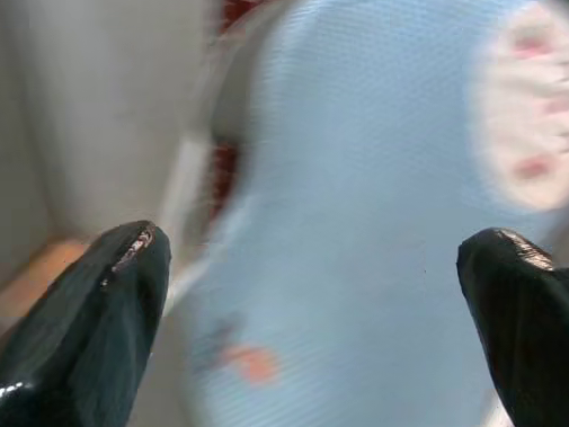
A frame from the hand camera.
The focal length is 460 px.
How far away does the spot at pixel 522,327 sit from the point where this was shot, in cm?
7.7 cm

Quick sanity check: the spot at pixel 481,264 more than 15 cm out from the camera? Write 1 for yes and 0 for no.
0

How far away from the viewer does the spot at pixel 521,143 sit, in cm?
39.6 cm

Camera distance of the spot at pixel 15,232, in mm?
803 mm

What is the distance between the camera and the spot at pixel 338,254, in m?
0.417 m

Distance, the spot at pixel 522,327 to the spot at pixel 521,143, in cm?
36.7 cm

